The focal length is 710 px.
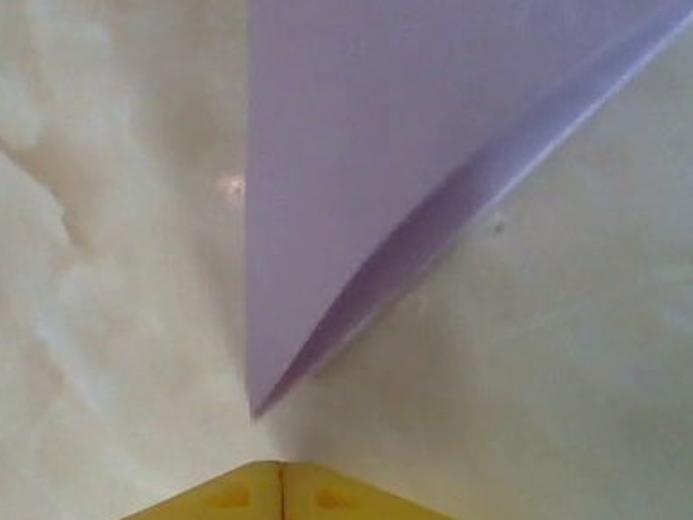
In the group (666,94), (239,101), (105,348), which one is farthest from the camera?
(105,348)

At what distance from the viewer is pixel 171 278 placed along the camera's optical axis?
100 mm

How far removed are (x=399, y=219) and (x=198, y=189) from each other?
29mm

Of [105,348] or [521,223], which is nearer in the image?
[521,223]

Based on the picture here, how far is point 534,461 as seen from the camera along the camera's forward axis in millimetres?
82

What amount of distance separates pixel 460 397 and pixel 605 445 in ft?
0.052

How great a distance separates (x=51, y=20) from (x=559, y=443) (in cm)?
8.9

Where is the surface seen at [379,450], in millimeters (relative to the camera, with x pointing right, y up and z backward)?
(4, -24, -91)

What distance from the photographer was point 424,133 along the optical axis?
7.9cm

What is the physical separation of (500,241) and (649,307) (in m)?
0.016

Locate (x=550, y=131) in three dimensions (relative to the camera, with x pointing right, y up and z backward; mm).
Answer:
(20, 13, -73)

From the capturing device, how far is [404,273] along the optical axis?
0.084m

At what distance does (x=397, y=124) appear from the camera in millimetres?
80

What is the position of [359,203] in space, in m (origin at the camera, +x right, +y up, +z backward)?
(0.001, 0.007, -0.084)

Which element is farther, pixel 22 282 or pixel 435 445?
pixel 22 282

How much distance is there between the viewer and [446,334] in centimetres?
8.3

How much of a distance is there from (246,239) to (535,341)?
38 millimetres

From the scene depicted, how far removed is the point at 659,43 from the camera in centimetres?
6.7

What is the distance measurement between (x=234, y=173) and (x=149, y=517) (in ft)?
0.140

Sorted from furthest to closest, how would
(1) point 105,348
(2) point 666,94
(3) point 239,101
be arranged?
(1) point 105,348, (3) point 239,101, (2) point 666,94

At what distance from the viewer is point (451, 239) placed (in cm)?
8.0

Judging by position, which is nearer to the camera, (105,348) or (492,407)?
(492,407)

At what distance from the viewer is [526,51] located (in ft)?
0.237
